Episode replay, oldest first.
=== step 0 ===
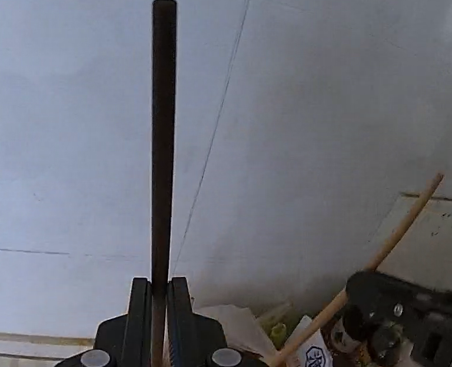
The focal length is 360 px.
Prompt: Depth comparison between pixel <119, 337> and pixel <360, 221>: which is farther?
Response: pixel <360, 221>

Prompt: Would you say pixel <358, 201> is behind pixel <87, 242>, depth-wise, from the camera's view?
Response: yes

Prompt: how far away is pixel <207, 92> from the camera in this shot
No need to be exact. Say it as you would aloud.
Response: twenty-six centimetres

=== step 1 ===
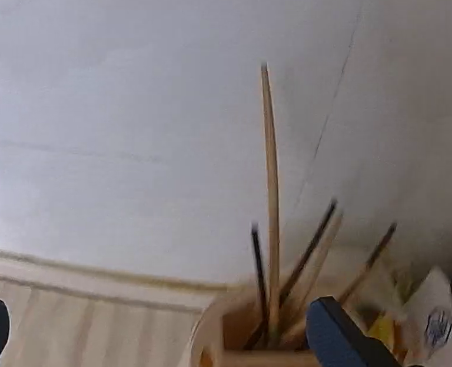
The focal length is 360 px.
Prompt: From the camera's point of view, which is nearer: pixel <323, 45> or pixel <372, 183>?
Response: pixel <323, 45>

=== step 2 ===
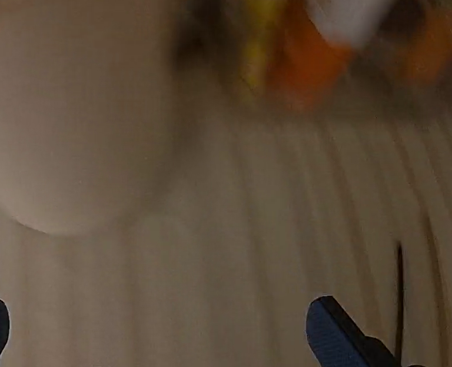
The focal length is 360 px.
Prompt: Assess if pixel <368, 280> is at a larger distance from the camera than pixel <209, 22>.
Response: no

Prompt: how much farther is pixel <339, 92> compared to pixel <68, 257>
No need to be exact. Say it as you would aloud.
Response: ten centimetres

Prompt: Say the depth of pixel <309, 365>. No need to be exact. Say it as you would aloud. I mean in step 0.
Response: thirty-seven centimetres

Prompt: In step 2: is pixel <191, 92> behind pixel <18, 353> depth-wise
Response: yes

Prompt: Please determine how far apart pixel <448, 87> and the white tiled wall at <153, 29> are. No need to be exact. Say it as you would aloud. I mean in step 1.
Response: twenty-five centimetres

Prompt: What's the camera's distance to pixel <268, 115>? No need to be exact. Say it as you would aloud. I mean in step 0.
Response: twenty-nine centimetres

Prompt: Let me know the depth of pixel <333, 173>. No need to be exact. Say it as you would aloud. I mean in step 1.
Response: thirty-one centimetres

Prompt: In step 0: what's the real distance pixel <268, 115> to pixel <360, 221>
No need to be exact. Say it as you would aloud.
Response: twenty centimetres

